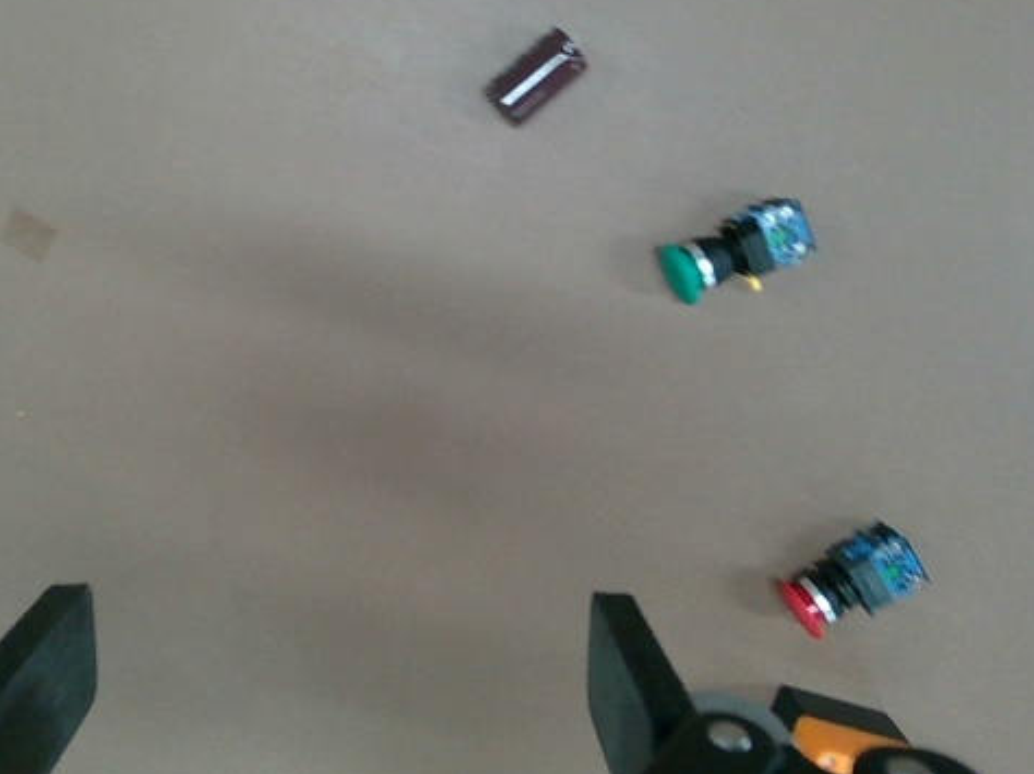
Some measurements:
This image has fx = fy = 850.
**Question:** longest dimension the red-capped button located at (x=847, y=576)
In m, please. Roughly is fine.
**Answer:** Approximately 0.08 m.

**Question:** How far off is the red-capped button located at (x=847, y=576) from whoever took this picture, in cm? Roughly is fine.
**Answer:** Approximately 51 cm.

